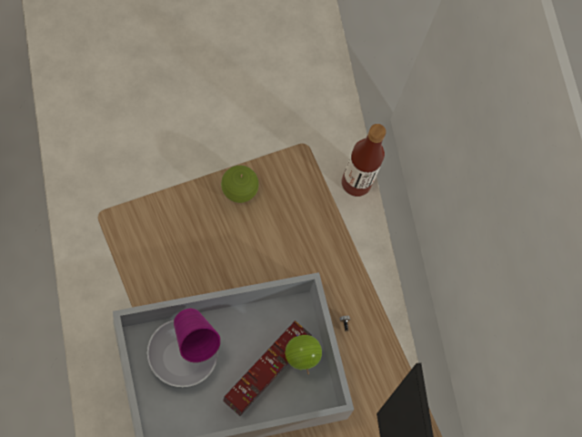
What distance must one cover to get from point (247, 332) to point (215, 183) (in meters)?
0.30

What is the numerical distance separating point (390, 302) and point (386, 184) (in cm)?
113.5

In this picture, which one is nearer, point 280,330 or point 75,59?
point 280,330

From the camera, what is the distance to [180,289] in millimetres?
2342

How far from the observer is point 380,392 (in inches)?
91.06

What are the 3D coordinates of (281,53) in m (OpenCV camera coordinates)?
(-0.019, -0.334, 2.553)

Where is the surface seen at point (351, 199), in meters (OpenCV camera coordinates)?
(0.118, -0.036, 2.451)

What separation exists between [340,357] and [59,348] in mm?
1174

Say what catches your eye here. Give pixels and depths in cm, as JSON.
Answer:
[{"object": "bottle", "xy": [365, 162], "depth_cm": 231.9}, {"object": "cup", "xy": [195, 336], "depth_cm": 226.3}]

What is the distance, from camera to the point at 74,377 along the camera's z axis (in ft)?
7.41

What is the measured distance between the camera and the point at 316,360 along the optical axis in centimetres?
223.1

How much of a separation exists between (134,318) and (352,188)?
0.49 metres

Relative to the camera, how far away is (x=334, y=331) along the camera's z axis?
2267 millimetres

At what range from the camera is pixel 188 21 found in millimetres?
2556

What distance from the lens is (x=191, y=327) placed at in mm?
2189

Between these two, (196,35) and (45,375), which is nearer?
(196,35)

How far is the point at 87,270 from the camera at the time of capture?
2.33 m

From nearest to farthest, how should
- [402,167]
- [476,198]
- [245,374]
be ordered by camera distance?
[245,374]
[476,198]
[402,167]
